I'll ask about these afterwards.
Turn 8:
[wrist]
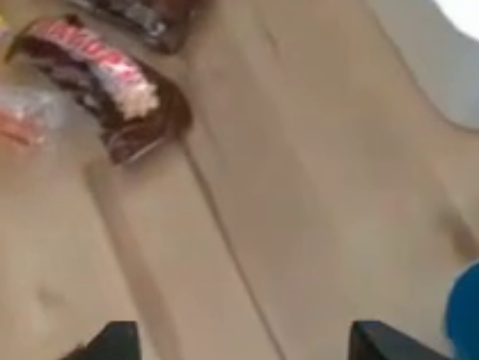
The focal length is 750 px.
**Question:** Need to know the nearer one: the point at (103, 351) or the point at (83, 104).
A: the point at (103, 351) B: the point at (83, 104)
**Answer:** A

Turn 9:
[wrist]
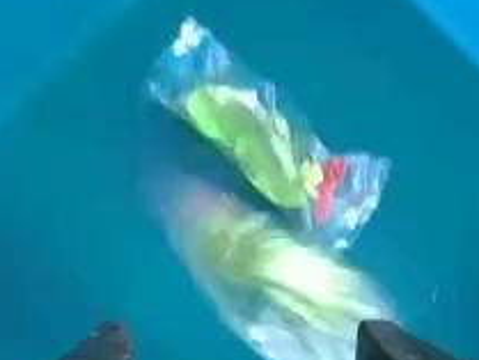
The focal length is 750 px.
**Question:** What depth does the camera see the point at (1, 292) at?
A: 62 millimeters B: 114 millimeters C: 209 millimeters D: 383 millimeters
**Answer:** C

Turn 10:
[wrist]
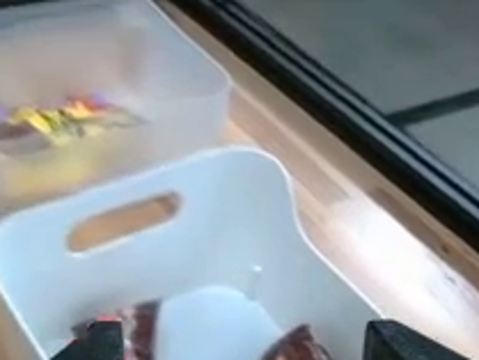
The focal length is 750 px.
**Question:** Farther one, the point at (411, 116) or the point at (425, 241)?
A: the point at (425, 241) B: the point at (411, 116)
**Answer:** B

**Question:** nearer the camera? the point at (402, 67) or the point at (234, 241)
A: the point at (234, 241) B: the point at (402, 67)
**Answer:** A

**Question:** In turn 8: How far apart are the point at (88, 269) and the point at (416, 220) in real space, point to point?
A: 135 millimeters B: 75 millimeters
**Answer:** A

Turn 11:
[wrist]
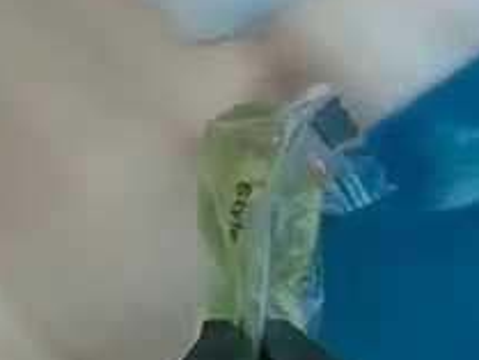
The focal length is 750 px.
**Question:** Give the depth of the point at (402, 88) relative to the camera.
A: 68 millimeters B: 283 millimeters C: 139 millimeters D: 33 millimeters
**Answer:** B

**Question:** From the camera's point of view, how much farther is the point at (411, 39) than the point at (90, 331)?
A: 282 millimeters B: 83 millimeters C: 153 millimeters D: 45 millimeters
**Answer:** D

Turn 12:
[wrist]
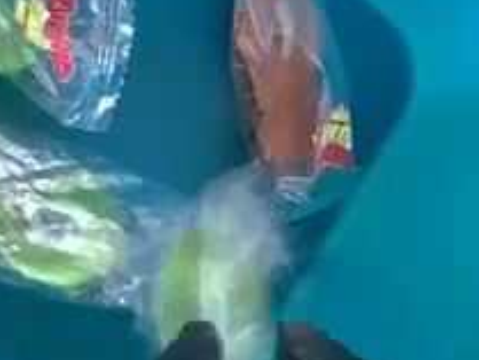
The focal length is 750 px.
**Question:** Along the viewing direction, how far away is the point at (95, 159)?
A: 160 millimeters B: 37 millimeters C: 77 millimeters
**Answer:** A

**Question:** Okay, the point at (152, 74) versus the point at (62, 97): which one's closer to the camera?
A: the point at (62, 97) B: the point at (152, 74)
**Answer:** A

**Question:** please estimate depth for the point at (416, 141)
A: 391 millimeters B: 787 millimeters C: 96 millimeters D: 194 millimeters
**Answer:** D

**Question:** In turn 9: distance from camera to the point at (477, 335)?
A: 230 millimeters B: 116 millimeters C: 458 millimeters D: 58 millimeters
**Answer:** A

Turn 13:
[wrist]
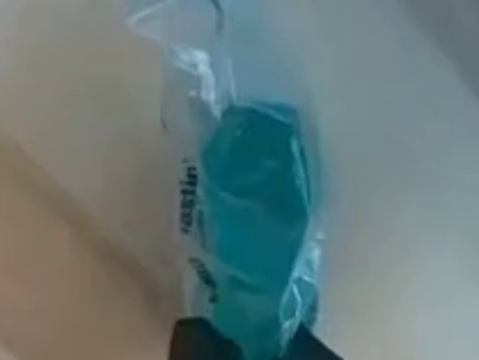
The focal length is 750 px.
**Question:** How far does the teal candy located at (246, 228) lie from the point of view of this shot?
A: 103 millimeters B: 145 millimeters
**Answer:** A

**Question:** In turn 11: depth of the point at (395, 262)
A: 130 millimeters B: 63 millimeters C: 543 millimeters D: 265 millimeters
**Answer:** D

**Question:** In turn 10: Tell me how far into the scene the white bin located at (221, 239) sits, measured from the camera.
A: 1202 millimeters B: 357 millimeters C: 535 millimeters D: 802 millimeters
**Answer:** B

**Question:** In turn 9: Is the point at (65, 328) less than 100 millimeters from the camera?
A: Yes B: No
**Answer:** B

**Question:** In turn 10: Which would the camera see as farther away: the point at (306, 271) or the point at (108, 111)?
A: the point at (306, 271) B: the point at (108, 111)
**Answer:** B

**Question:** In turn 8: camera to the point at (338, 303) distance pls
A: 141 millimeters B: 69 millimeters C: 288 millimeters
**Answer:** C

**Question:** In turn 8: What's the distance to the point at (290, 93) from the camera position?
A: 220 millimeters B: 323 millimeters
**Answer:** B

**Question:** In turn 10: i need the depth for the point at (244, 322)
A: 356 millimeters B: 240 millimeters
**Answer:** A

